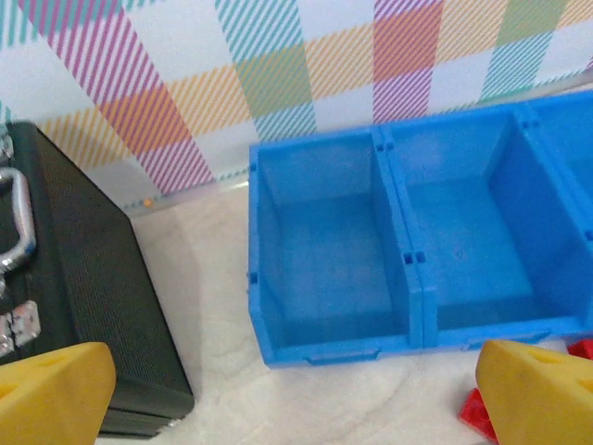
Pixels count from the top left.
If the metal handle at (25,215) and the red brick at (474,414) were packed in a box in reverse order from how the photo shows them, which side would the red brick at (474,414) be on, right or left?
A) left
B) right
A
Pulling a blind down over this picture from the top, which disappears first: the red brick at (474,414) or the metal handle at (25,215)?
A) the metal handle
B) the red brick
A
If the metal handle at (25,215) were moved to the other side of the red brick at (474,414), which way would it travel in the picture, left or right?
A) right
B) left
A
